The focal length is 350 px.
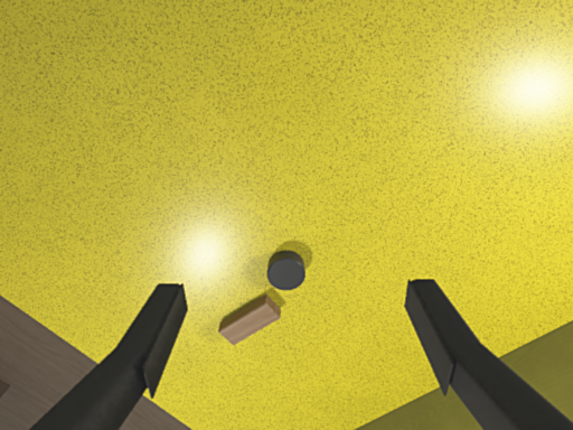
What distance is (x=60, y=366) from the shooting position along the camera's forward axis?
1.665 metres

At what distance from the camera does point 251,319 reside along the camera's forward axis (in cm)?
42.1

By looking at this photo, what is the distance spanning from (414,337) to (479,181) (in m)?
0.219

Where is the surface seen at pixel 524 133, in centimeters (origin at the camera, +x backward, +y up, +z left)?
(-35.0, 8.1, -23.8)

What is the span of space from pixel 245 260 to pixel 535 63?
1.142ft

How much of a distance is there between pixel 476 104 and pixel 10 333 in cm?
199.0

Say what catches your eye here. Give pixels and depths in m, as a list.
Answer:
- cylinder (285, 270): 0.391 m
- block (250, 319): 0.421 m

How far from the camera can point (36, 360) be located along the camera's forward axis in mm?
1645

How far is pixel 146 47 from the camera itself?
31.4 cm

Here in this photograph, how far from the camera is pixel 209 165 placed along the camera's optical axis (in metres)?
0.361

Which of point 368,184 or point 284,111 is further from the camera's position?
point 368,184

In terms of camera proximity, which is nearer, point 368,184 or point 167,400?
point 368,184

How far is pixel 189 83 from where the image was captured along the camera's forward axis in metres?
0.327

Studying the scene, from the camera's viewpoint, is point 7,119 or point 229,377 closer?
point 7,119

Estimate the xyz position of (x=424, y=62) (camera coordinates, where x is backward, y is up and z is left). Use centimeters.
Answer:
(-32.2, 14.0, -12.7)

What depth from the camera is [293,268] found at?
15.35 inches

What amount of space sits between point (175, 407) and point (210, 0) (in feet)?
1.708

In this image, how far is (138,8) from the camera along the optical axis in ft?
0.990
